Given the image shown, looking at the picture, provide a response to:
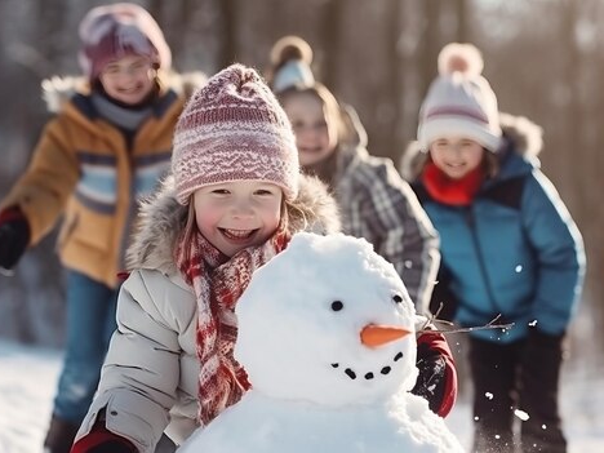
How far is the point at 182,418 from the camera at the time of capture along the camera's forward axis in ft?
8.73

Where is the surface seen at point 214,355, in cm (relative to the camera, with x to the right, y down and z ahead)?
(-20, 30, 236)

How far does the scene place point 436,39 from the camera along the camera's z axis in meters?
16.1

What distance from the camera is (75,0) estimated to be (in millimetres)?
18239

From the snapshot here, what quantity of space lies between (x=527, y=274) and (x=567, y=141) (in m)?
19.3

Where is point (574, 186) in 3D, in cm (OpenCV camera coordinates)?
(576, -85, 2191)

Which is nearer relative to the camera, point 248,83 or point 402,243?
point 248,83

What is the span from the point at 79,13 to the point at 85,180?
47.0 feet

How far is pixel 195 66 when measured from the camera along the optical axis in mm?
17212

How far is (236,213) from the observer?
2537mm

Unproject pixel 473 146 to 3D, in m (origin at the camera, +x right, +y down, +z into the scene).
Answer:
(0.74, -0.35, 4.46)

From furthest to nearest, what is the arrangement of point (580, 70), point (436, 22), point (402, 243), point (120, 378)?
1. point (580, 70)
2. point (436, 22)
3. point (402, 243)
4. point (120, 378)

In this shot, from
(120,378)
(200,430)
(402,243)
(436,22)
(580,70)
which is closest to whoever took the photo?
(200,430)

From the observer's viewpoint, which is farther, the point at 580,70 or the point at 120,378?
the point at 580,70

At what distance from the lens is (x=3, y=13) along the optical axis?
18.8 meters

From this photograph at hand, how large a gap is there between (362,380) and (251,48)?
16.1 metres

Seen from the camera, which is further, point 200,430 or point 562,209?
point 562,209

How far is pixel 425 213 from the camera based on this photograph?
4582mm

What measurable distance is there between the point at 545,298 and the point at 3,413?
2753 mm

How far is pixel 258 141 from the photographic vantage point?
2597 millimetres

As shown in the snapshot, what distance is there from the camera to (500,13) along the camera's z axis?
2165cm

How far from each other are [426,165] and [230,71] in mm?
2049

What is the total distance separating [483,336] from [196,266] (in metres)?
2.40
